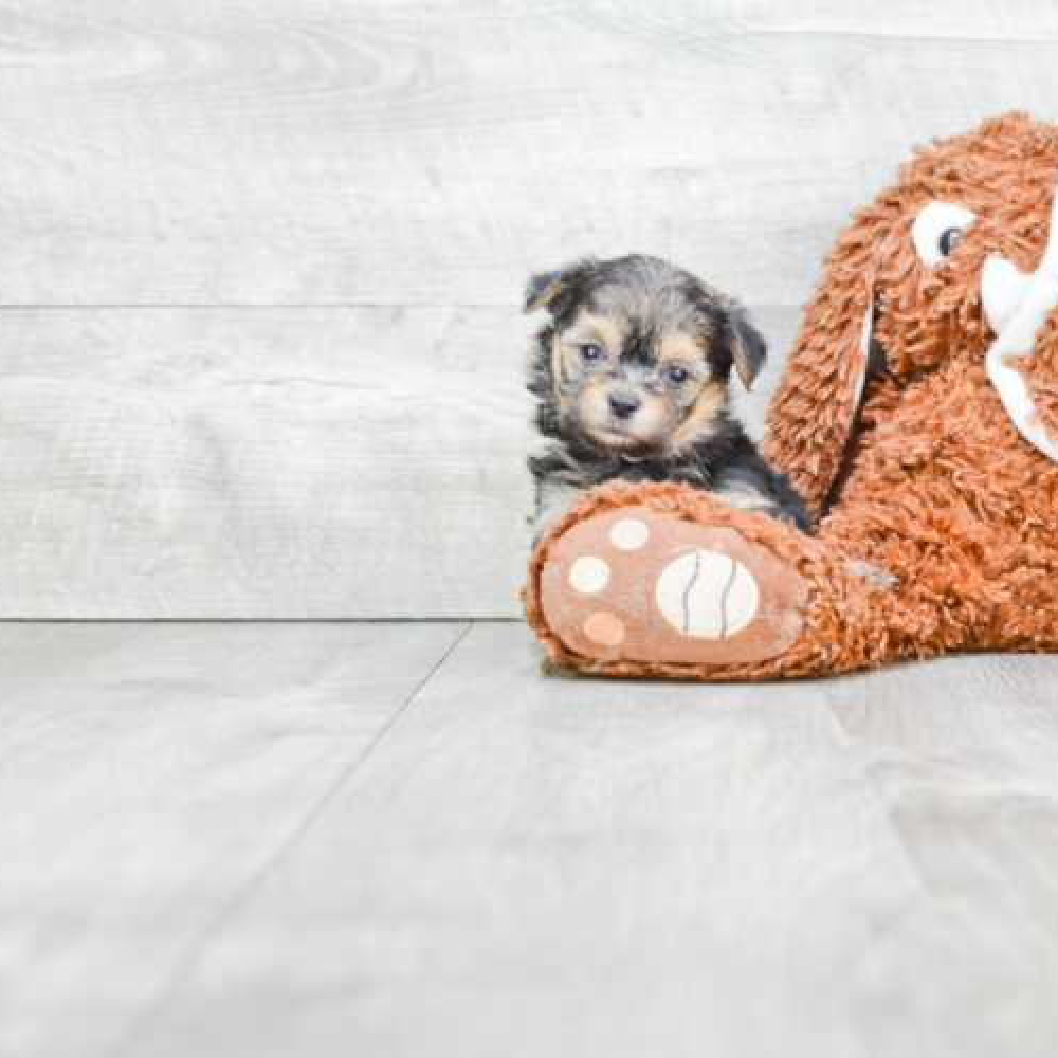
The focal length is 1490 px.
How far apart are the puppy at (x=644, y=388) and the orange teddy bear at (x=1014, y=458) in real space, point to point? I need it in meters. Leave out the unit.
0.234
